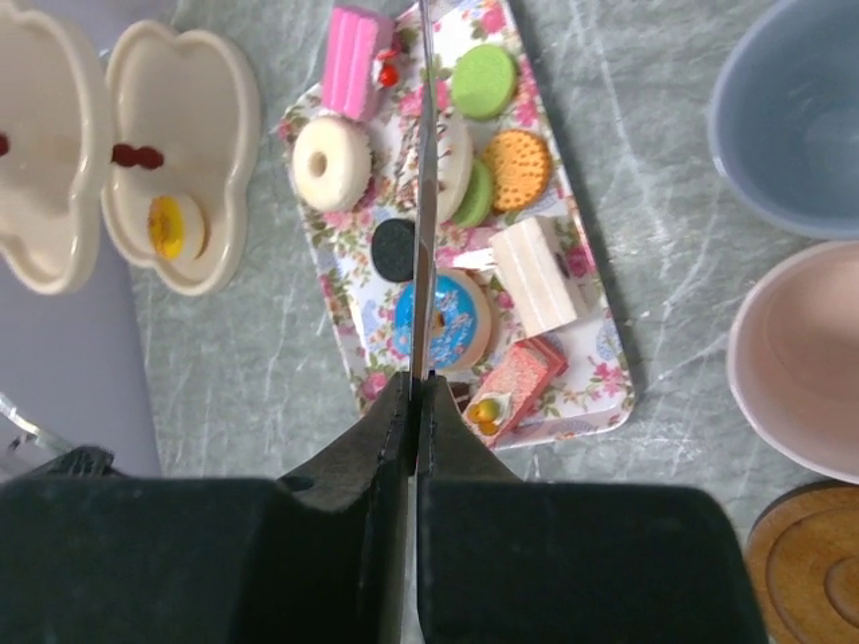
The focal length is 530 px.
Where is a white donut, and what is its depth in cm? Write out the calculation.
Pixel: (332, 150)
Opposite edges: (332, 117), (332, 211)
Size in the image = 211 - 117 = 94 px
Physical size ≈ 6.6 cm
Depth = focal length · physical size / size in the image = 530 · 6.6 / 94 = 37.2 cm
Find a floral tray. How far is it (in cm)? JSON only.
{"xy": [588, 401], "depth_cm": 32.6}
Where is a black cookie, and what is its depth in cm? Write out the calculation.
Pixel: (392, 247)
Opposite edges: (392, 219), (392, 281)
Size in the image = 281 - 219 = 62 px
Physical size ≈ 4.4 cm
Depth = focal length · physical size / size in the image = 530 · 4.4 / 62 = 37.6 cm
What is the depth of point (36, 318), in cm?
58.5
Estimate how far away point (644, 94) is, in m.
0.289
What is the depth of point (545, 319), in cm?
30.4
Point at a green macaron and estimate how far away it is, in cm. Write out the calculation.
Pixel: (485, 73)
Opposite edges: (483, 44), (483, 120)
Size in the image = 120 - 44 = 76 px
Physical size ≈ 4.5 cm
Depth = focal length · physical size / size in the image = 530 · 4.5 / 76 = 31.4 cm
